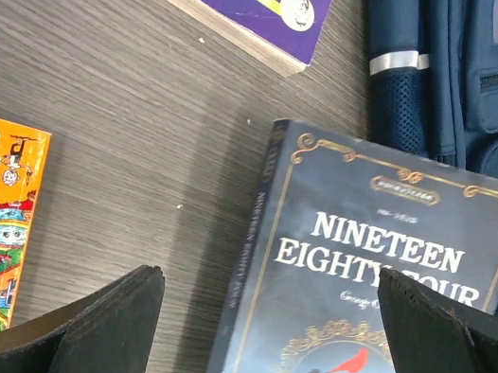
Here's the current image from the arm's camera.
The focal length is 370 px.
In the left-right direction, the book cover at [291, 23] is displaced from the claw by 0.012 m right.
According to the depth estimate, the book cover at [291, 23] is 0.221 m from the camera.
